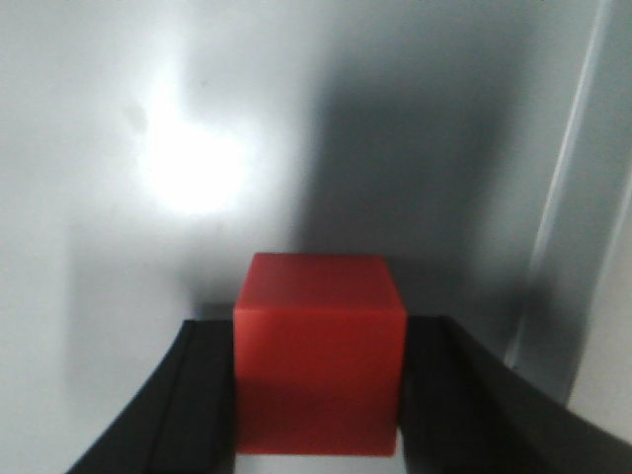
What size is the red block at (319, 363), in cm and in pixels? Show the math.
Actual size: about 4.7 cm
Endpoints: (318, 453), (321, 254)
Apparent size = sqrt((321 - 318)^2 + (453 - 254)^2) = 199 px
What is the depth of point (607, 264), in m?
0.12
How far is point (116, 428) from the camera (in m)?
0.08
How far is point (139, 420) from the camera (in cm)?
8.1
